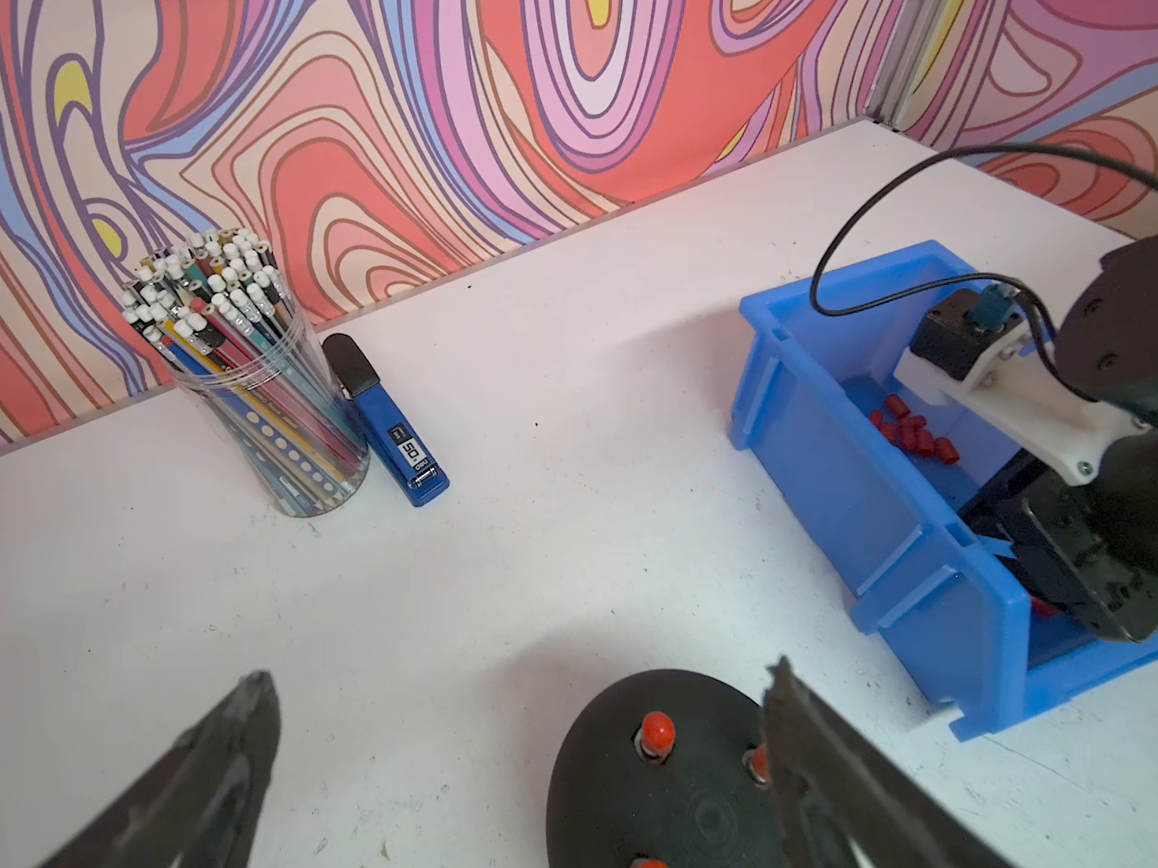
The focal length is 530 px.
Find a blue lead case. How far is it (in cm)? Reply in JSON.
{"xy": [397, 444], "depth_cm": 39.8}
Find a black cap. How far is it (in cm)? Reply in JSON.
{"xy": [355, 372], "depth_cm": 42.6}
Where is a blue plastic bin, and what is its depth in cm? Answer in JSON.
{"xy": [991, 657], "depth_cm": 24.0}
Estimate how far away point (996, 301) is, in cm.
27.0
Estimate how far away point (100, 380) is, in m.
0.511
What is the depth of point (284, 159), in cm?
47.2
